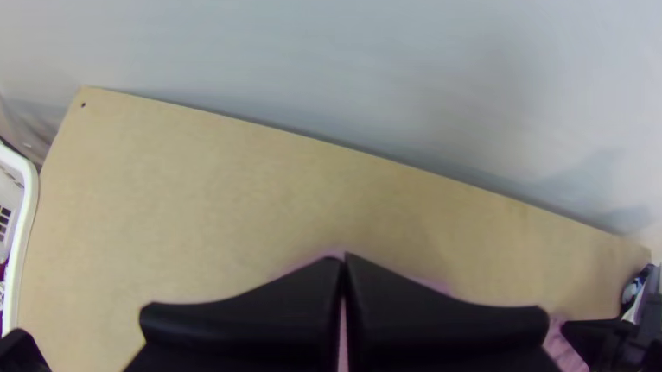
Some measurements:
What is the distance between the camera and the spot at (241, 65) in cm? The spot at (241, 65) sits 25 centimetres from the camera.
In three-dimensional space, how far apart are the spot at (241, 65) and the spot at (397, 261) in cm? The distance from the spot at (241, 65) to the spot at (397, 261) is 24 centimetres.
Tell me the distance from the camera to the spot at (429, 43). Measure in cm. In this image, the depth of the spot at (429, 43) is roughly 20 centimetres.
